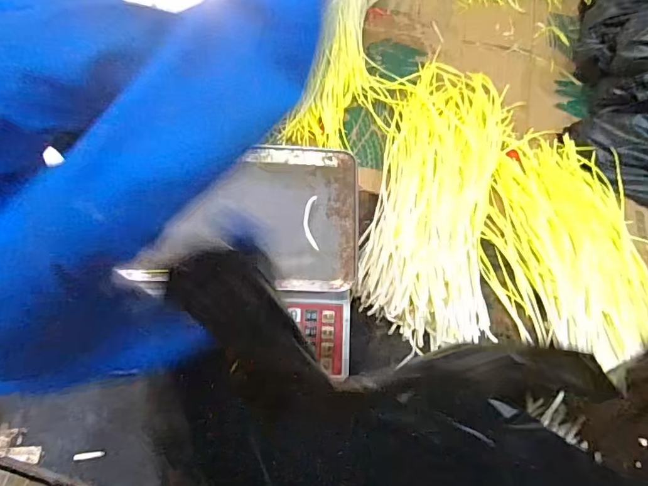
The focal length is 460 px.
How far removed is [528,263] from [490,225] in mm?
88

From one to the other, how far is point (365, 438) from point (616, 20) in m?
0.934

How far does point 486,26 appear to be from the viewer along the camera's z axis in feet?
3.464

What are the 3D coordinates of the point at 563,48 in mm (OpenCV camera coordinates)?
(533, -434, 1018)

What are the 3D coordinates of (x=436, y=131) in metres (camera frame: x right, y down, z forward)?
(0.192, -0.190, 0.778)

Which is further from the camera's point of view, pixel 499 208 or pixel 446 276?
pixel 499 208

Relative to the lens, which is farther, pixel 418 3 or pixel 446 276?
pixel 418 3

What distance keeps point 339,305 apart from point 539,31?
34.75 inches

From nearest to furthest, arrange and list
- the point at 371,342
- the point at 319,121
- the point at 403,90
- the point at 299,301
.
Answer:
the point at 299,301
the point at 371,342
the point at 319,121
the point at 403,90

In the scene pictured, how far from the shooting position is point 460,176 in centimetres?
72.8

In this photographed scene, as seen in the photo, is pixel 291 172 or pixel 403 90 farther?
pixel 403 90

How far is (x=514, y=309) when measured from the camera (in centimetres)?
66.2

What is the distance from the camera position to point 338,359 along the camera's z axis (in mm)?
569

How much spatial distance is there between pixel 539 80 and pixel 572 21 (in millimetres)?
254

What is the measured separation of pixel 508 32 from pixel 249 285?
0.894m

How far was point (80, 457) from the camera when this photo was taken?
0.532 m

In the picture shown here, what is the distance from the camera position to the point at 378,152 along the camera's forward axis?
2.679ft

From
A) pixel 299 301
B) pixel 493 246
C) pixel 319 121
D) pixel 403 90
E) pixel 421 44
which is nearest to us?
pixel 299 301

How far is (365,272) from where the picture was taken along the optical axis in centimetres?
67.0

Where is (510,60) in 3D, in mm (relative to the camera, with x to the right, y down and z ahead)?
(408, -400, 1003)

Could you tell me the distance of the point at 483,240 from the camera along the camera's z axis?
72.6cm

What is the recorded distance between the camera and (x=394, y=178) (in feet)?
2.459

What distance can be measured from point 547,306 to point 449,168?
256 millimetres
